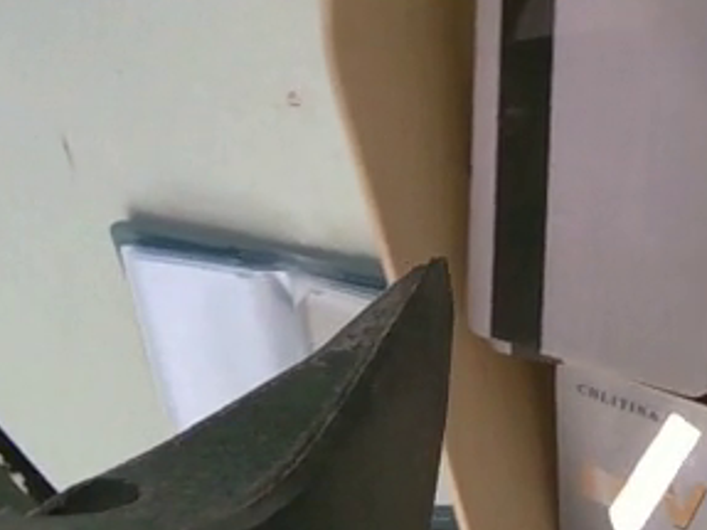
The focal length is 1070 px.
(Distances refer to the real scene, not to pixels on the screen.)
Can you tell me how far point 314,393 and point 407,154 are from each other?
103mm

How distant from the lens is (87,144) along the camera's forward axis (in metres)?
0.352

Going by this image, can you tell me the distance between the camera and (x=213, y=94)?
29.5 cm

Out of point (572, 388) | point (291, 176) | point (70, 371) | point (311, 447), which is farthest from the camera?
point (70, 371)

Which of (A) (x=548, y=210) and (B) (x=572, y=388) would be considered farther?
(B) (x=572, y=388)

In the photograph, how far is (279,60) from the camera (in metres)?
0.271

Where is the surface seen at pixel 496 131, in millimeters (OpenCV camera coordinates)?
(26, -24, 191)

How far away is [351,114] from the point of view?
0.194 m

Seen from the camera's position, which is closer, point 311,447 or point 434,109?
point 311,447

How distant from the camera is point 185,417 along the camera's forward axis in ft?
1.175

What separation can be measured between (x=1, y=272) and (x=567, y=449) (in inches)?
10.87

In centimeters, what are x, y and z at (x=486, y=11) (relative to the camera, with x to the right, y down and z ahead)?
(2.4, -4.5, 18.7)

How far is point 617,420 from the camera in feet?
0.665

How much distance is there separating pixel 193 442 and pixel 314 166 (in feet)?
0.613

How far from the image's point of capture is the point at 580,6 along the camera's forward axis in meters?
0.172

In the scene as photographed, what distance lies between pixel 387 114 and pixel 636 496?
0.089m

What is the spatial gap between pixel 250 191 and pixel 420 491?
0.612 ft

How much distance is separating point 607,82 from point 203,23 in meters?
0.144

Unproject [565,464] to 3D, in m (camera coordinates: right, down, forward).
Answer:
(0.043, 0.041, 0.217)

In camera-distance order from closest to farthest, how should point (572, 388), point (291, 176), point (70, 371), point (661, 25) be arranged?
point (661, 25), point (572, 388), point (291, 176), point (70, 371)

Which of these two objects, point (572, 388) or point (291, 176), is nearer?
point (572, 388)

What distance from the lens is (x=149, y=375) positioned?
0.381 m

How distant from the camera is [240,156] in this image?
29.7 cm
